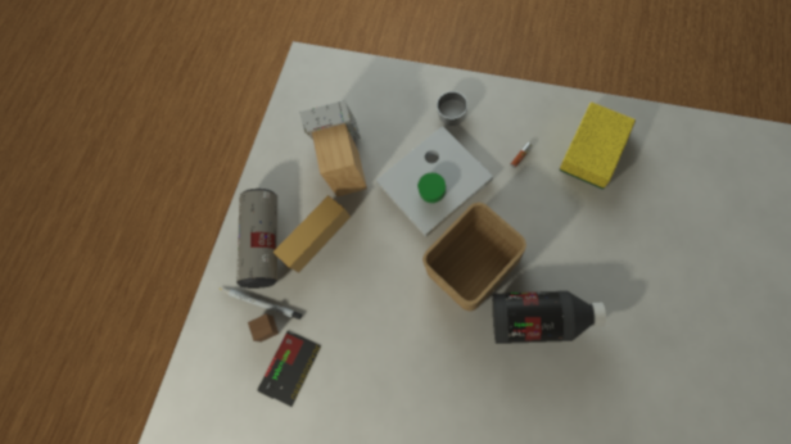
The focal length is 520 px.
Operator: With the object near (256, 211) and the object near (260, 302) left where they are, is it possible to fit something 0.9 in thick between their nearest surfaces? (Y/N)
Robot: N.
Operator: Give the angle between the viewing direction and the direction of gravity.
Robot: 19 degrees.
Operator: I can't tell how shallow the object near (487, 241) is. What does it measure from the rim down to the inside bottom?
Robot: 2.4 in.
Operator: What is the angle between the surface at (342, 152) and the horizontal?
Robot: 0 degrees.
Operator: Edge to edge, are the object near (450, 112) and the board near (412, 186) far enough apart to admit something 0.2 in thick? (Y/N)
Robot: Y.
